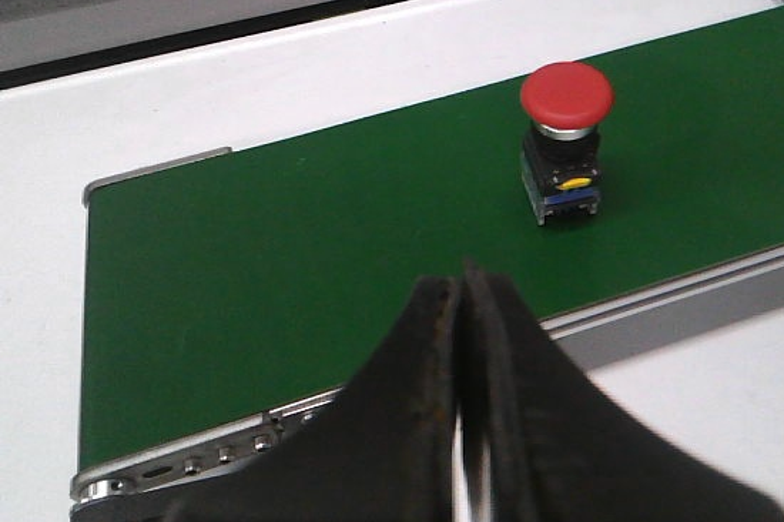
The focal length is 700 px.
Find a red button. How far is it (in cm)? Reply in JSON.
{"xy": [565, 96], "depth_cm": 28.0}
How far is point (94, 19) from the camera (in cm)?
51.0
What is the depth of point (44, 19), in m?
0.499
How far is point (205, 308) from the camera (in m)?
0.322
